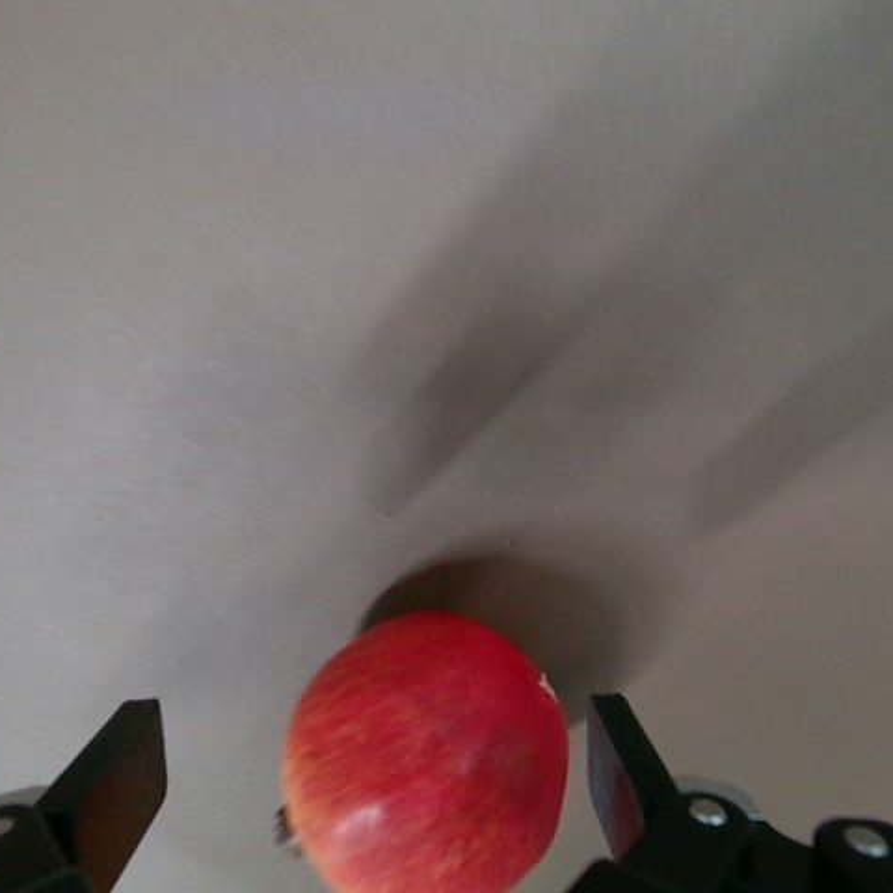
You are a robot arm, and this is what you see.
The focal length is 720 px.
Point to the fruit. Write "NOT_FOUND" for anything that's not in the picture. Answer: column 425, row 754
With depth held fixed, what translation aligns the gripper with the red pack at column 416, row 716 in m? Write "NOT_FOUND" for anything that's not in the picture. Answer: NOT_FOUND
